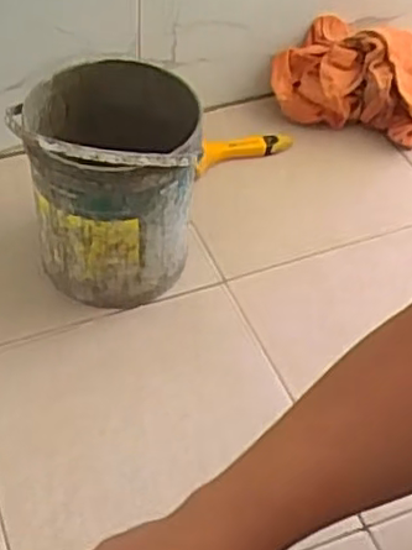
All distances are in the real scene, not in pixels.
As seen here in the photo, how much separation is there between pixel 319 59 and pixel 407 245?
0.938 feet

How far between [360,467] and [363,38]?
734 millimetres

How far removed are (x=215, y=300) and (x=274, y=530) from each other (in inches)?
17.77

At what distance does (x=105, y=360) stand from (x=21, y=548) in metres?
0.20

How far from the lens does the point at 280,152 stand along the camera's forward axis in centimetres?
101.3

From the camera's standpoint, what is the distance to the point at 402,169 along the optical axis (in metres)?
1.02

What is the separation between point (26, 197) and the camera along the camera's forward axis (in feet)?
2.98

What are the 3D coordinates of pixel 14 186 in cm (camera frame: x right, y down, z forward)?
(-23.5, -10.9, 92.0)

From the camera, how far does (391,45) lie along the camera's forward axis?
100.9 centimetres

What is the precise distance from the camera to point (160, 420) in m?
0.74

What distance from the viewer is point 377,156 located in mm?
1038

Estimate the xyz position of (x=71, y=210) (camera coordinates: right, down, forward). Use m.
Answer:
(-0.131, -0.062, 0.731)

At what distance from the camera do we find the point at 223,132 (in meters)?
1.00

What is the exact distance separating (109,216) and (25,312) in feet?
0.64

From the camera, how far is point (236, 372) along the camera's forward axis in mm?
794

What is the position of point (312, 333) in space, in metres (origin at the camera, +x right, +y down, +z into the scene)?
(0.113, 0.062, 0.849)

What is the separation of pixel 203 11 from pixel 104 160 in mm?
391

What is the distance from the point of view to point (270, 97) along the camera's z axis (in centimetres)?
108.7
